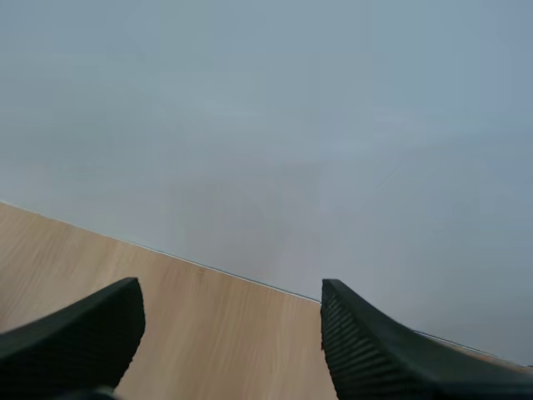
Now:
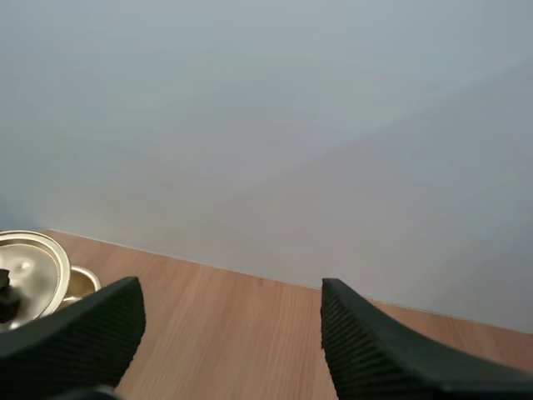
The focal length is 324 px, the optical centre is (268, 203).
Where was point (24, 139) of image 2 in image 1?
out of view
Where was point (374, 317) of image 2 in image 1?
on the gripper
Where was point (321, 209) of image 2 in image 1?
[295, 223]
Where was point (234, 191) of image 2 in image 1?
[153, 174]
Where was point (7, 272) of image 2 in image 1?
out of view
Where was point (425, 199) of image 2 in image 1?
[466, 245]
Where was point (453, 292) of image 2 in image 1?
[448, 321]
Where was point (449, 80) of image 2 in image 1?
out of view
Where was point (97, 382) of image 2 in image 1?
on the gripper
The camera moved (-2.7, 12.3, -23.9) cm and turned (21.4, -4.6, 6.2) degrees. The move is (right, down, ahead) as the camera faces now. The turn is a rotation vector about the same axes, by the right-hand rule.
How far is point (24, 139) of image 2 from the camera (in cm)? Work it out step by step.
Same point in image 1: out of view, so can't triangulate
Estimated depth ≈ 59.0 cm
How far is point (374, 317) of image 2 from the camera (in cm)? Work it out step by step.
Same point in image 1: it moves with the camera, so can't triangulate
Estimated depth ≈ 8.3 cm
